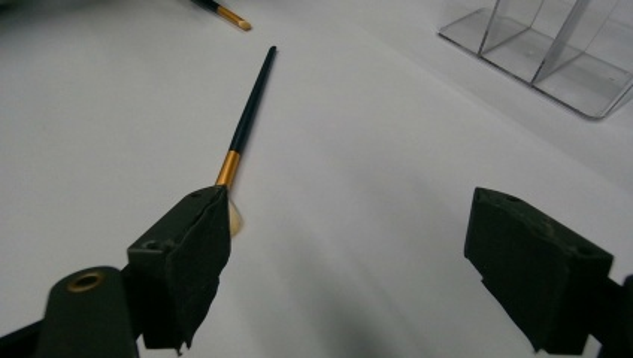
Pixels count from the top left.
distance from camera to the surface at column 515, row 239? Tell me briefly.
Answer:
Roughly 7.5 centimeters from the viewpoint.
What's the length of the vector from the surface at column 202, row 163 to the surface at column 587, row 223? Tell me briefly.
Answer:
It's about 20.3 centimeters.
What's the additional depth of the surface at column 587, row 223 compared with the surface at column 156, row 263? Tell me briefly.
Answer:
Looks like 8.8 centimeters.
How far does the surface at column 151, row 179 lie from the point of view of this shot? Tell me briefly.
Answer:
19.3 centimeters.
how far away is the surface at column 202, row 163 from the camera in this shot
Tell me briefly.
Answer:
Roughly 19.6 centimeters from the viewpoint.
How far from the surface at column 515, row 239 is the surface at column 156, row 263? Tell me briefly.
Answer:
Around 7.9 centimeters.
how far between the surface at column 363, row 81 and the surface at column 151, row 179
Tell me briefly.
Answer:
It comes to 15.2 centimeters.
